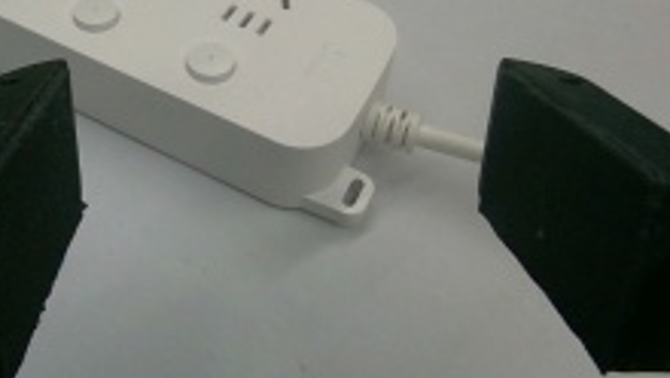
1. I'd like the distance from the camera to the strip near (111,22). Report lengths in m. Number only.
0.194
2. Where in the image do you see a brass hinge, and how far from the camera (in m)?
brass hinge not visible
